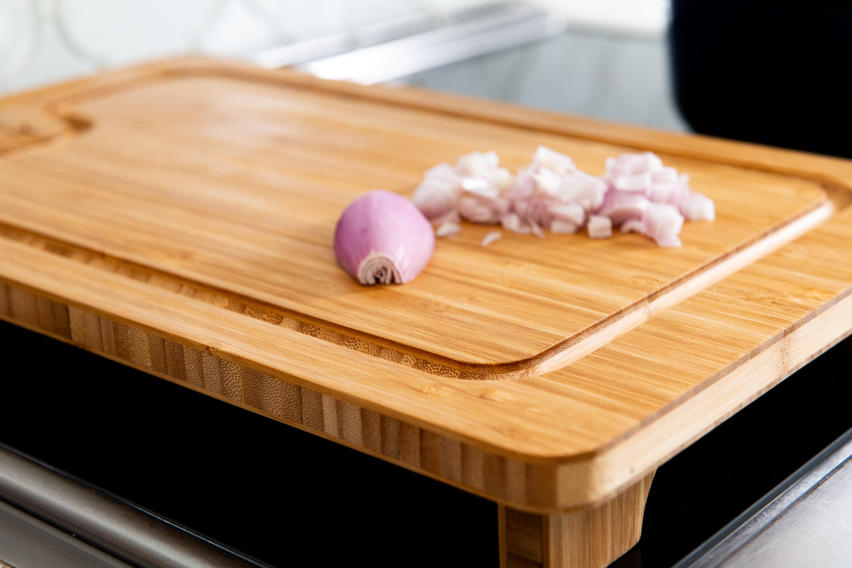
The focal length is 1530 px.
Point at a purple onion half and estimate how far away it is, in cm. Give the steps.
Location: (383, 238)
Edges: (335, 231), (434, 247)
Apparent span = √((434 - 335)² + (247 - 231)²) = 100 px
Real span ≈ 4.0 cm
Distance from the camera = focal length · real span / apparent span = 1530 · 4.0 / 100 = 61.2 cm
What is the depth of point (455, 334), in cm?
56.1
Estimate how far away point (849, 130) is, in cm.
85.4
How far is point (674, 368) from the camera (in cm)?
52.2
